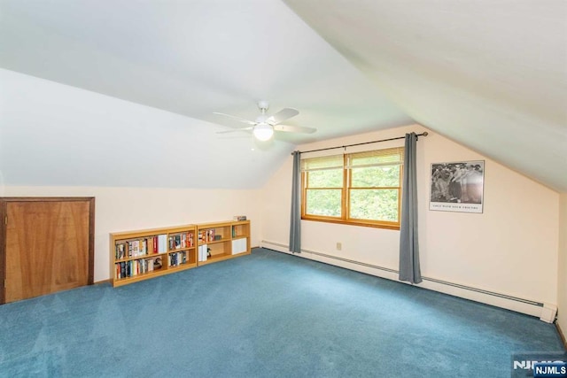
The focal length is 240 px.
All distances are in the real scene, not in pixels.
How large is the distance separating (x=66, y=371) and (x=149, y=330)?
26.5 inches

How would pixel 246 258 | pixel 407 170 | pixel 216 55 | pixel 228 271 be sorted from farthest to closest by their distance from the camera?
pixel 246 258, pixel 228 271, pixel 407 170, pixel 216 55

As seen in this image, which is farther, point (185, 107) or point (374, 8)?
point (185, 107)

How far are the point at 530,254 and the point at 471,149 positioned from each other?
143 cm

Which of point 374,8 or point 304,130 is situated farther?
point 304,130

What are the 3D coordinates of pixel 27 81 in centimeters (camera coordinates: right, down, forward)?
(-242, -102, 232)

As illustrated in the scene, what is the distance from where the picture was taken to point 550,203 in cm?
285

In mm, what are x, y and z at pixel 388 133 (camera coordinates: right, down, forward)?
(1743, -927, 4066)

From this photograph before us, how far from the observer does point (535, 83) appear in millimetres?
764

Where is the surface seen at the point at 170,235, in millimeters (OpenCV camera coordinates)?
(-2091, 869, 4535)

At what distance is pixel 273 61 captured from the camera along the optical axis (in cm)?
199

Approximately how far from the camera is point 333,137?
15.5 ft

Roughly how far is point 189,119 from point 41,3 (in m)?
2.17

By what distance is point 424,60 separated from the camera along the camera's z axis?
3.78 feet

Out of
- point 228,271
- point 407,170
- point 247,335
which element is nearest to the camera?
point 247,335

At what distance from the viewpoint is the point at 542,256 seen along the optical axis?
9.48 feet

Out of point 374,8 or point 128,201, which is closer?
point 374,8

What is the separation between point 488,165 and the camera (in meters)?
3.21

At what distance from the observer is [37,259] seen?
3.32m

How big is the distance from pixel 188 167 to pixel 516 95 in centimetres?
431

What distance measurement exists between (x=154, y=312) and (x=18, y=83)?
272 centimetres

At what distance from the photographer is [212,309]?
3014mm

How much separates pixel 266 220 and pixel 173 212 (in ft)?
7.32
